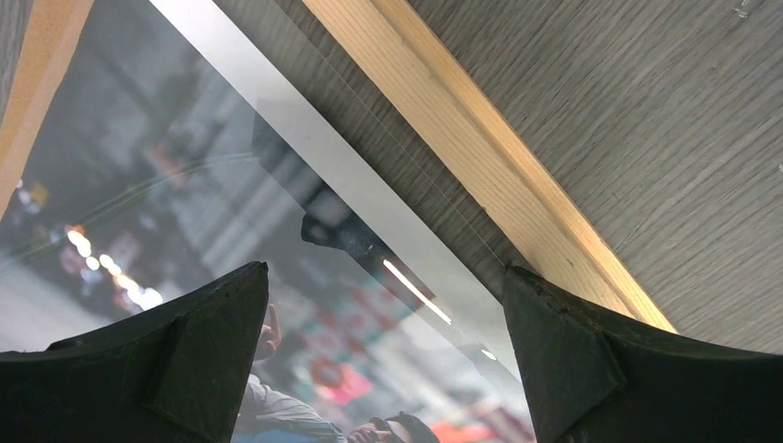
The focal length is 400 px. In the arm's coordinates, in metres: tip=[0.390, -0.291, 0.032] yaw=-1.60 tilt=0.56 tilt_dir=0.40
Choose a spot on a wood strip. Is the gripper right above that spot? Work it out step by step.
Wood strip: pixel (379, 29)
Spot straight below the gripper: (390, 261)
Gap right in the picture ≈ -0.003 m
Gap up in the picture ≈ 0.082 m
Picture right, in the arm's axes = (cos(yaw), sin(yaw)) = (cos(-1.60), sin(-1.60)) = (-0.029, -1.000)
Picture up, in the arm's axes = (-sin(yaw), cos(yaw)) = (1.000, -0.029)
Move = gap right * picture right + gap up * picture up = -0.003 * (-0.029, -1.000) + 0.082 * (1.000, -0.029) = (0.082, 0.001) m
New position = tip + move = (0.390, -0.291) + (0.082, 0.001) = (0.472, -0.290) m
Length of the move = sqrt(0.082^2 + 0.001^2) = 0.082 m
Lined up (within 0.02 m)? 0.082 >= 0.02, so no
